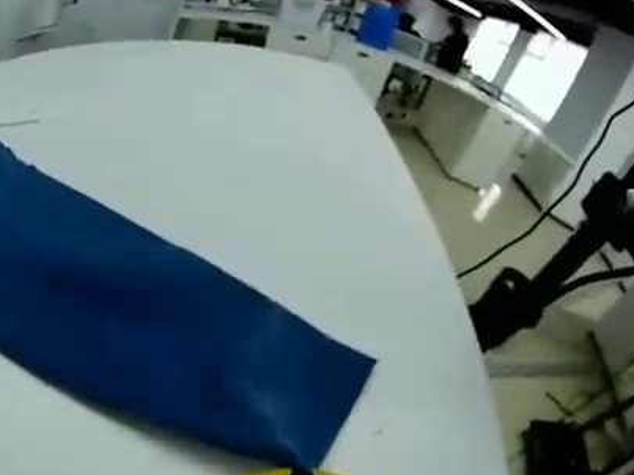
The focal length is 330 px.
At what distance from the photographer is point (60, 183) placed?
20.8cm

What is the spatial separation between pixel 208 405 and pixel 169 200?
15.3 centimetres

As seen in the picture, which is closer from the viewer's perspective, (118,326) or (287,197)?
(118,326)

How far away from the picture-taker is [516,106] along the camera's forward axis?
4.00m

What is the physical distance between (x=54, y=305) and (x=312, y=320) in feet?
0.47

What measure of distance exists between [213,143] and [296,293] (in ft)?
0.62

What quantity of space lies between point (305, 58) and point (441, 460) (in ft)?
2.90

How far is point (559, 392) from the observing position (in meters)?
1.24

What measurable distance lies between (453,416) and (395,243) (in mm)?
138

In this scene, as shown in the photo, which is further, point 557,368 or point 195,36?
point 195,36

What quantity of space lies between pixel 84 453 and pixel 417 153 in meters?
3.02

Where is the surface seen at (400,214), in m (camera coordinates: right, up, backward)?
(0.074, 0.022, -0.293)

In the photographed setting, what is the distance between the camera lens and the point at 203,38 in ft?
11.75

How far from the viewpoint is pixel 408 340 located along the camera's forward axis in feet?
0.61

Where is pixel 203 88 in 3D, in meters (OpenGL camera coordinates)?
(-0.154, 0.224, -0.433)

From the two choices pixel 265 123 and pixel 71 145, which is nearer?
pixel 71 145

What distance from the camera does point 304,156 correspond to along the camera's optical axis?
1.066ft

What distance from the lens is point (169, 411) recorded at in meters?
0.12

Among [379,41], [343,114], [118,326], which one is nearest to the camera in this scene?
[118,326]

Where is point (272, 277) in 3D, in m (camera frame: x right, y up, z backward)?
(-0.025, -0.023, -0.192)

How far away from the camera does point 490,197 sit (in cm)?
270.0

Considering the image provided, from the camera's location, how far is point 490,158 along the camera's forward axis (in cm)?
243.8

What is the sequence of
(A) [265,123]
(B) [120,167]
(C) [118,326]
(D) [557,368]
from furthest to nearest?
(D) [557,368]
(A) [265,123]
(B) [120,167]
(C) [118,326]
